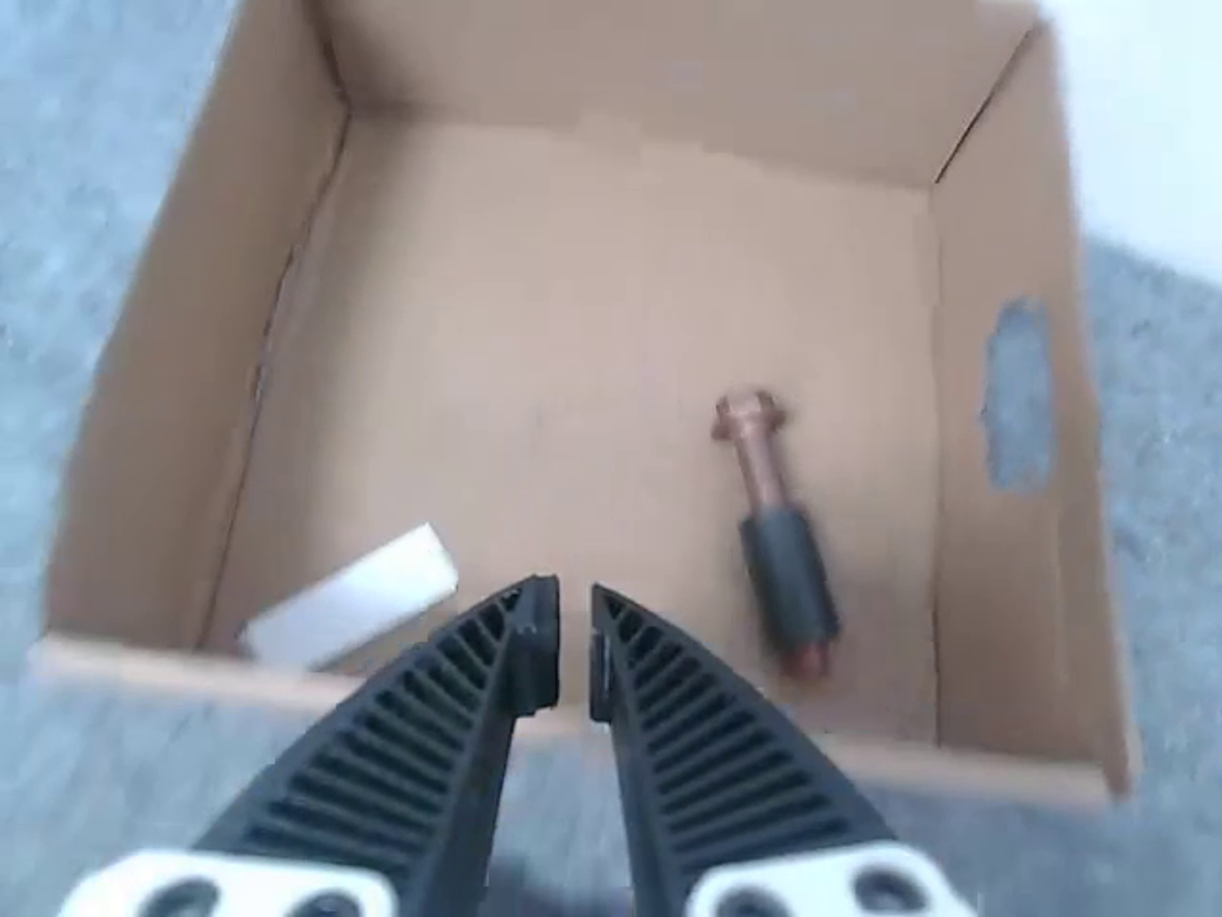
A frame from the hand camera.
check: width of the white strip < 3 centimeters?

Yes

check: width of the black sleeve < 4 centimeters?

Yes

depth from camera for the black sleeve
Report lengths in centimeters. Reply in plain English.

From the lens, the black sleeve is about 21.4 centimeters away.

Tell me how far into the scene the white strip sits, measured from the camera. Report lengths in centimeters. Reply in plain English.

In this image, the depth of the white strip is roughly 21.2 centimeters.

If I drew a straight line from the white strip at (354, 598) to the black sleeve at (781, 545), how long would it be (centimeters)? Reply in plain English.

In the real scene, the white strip and the black sleeve are separated by 10.7 centimeters, point to point.

Compute the real length of the black sleeve. Report lengths in centimeters. Reply in plain English.

The overall length of the black sleeve works out to 3.6 centimeters.

